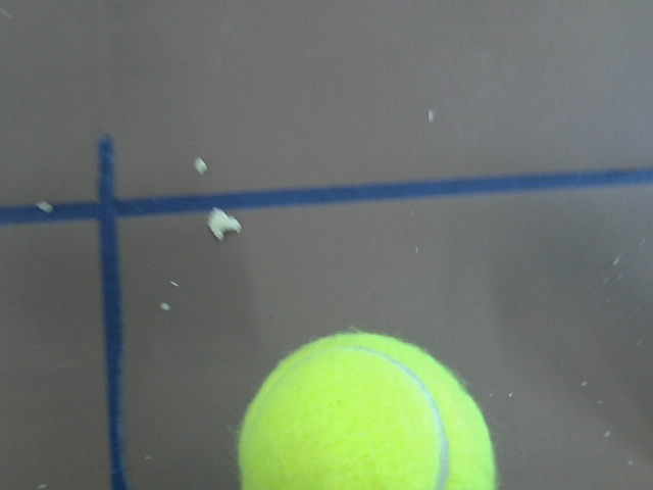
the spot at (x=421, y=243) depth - 27.3 centimeters
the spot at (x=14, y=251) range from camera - 25.3 centimeters
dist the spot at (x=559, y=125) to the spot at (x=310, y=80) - 15.3 centimeters
